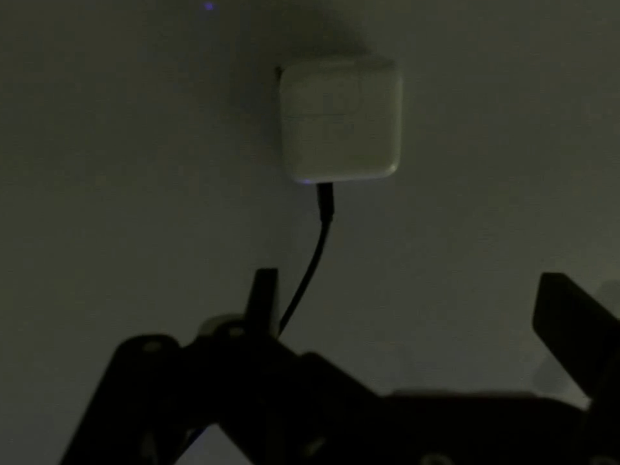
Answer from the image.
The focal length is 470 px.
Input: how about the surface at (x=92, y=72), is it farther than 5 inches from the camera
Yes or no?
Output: yes
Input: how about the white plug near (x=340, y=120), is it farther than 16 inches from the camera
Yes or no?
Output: no
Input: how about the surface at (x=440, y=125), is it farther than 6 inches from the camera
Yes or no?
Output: yes
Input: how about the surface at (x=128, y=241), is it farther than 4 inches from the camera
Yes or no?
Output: yes
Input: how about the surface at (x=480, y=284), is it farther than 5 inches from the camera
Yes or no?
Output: yes
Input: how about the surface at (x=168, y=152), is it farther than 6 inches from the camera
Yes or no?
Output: yes
